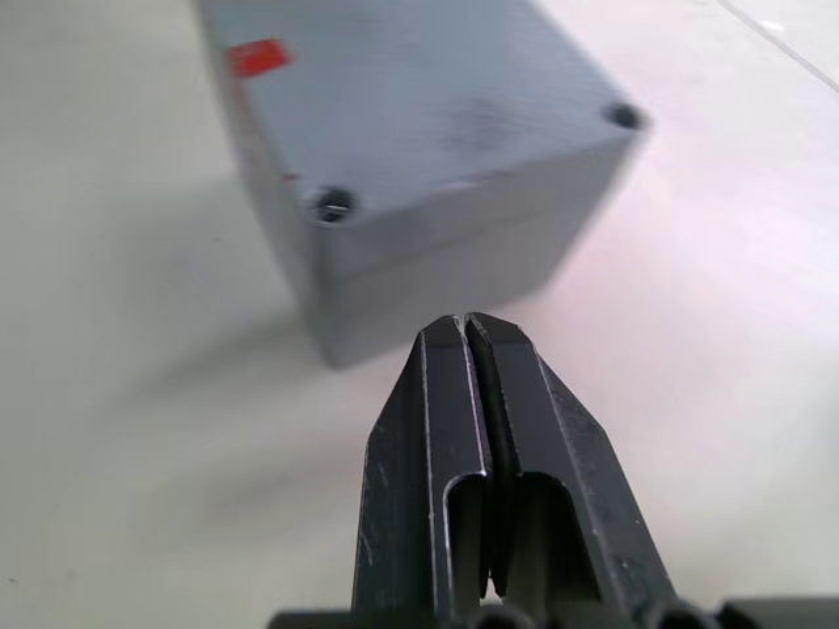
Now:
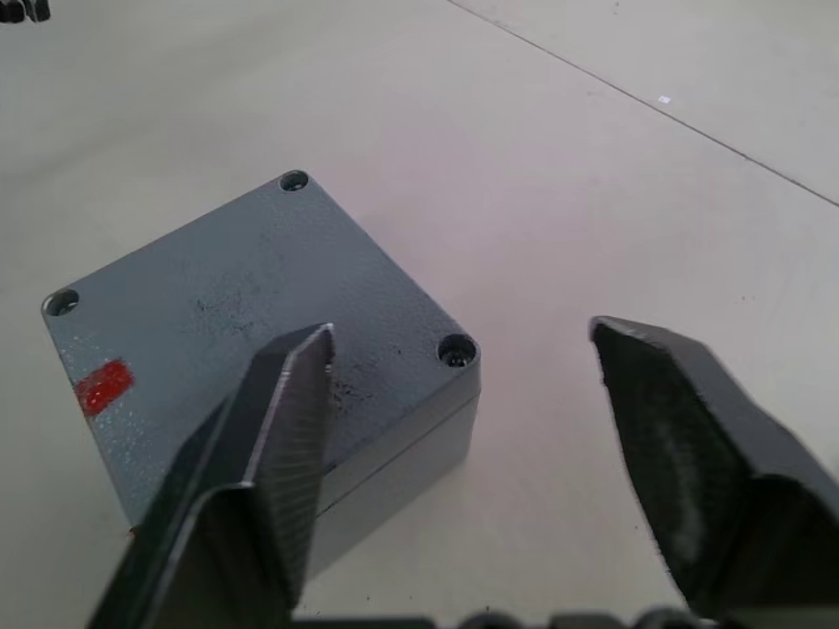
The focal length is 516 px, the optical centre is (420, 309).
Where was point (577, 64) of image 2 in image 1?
out of view
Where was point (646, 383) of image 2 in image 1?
on the gripper
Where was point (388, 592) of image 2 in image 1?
hidden
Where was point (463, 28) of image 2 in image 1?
out of view
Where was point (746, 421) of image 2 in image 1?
on the gripper
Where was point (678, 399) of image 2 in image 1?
on the gripper
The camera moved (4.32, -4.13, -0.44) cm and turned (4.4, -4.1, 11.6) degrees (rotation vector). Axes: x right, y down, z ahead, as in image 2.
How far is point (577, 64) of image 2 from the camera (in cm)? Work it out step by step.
Match in image 1: out of view, so can't triangulate
Depth by eye ≈ 25.3 cm
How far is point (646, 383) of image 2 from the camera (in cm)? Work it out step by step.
Match in image 1: it moves with the camera, so can't triangulate
Depth by eye ≈ 8.0 cm
